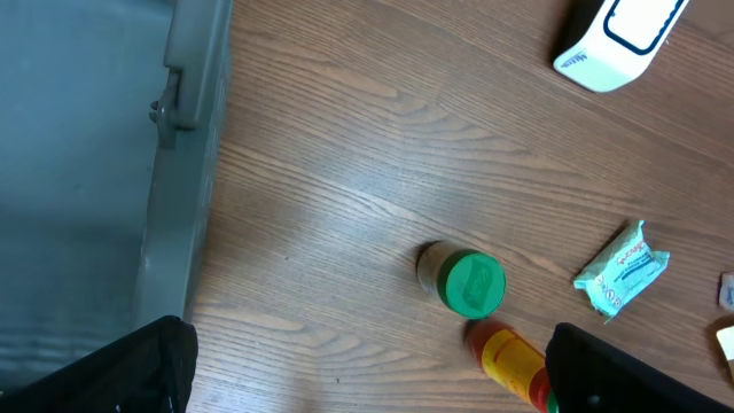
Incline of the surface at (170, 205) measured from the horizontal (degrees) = 7
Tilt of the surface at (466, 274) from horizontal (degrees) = 1
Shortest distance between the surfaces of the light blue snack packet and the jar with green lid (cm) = 16.0
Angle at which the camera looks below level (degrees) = 78
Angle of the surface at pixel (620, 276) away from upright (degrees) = 87
